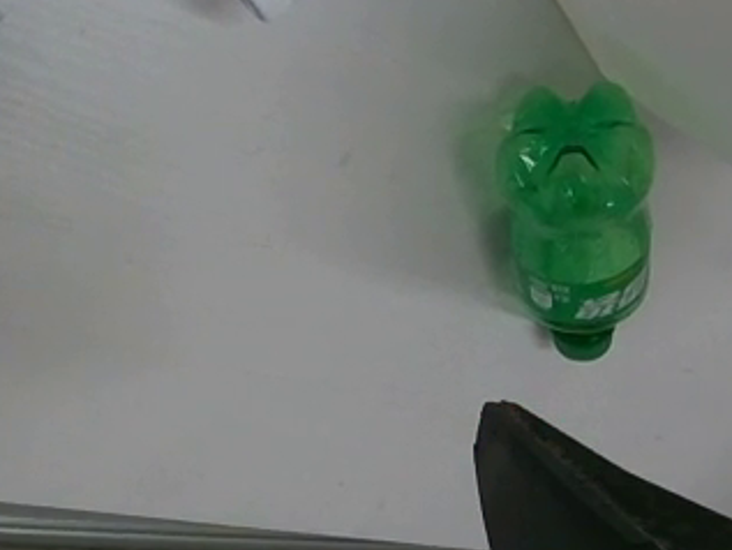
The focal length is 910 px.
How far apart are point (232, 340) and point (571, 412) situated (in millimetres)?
237

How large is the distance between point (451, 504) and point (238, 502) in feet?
0.469

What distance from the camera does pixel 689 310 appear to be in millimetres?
547

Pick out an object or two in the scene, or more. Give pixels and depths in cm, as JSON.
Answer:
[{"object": "green bottle", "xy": [576, 204], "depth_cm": 37.6}]

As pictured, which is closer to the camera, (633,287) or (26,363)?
(26,363)

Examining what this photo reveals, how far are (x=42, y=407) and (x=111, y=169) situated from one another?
0.370 feet

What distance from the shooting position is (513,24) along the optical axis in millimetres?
390

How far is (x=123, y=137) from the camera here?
33.3cm

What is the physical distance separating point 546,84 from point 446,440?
0.202m

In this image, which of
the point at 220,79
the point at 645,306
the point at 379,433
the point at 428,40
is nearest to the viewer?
the point at 220,79

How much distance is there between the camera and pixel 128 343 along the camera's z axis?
379 mm

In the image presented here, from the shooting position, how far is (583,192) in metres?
0.371

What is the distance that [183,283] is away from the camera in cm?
37.7

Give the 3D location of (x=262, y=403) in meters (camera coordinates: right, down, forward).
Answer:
(-0.050, 0.062, 0.432)

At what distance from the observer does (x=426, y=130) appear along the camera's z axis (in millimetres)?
396

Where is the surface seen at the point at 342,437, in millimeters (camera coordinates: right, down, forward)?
(-13, 85, 469)

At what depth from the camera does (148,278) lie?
1.209 ft

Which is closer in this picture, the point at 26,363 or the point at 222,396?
the point at 26,363
